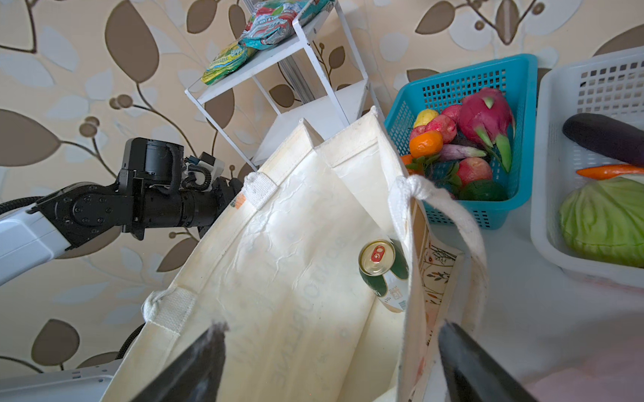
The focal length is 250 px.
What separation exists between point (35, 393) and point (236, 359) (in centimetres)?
24.6

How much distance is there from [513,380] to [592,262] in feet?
0.887

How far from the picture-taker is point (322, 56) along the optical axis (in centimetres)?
73.6

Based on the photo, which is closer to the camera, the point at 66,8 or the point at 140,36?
the point at 66,8

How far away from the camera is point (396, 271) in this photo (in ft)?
1.084

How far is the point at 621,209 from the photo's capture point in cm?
24.9

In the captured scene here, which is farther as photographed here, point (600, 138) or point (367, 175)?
point (600, 138)

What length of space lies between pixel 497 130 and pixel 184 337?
1.783ft

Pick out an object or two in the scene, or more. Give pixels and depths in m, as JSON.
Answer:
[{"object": "cream tote", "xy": [295, 249], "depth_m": 0.354}, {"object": "green-white can", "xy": [382, 273], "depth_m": 0.327}]

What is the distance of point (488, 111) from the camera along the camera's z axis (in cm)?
44.3

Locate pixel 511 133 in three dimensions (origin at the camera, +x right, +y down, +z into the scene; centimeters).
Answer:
(34.7, -11.7, 44.2)

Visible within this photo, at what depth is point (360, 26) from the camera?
0.597 m

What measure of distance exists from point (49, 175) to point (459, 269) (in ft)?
2.551

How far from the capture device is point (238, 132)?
762 millimetres

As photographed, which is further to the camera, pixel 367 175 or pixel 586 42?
pixel 586 42

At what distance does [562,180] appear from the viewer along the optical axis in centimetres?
36.6

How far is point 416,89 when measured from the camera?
0.588 metres

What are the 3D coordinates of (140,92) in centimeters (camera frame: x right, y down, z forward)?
(-41.5, -23.5, 59.4)
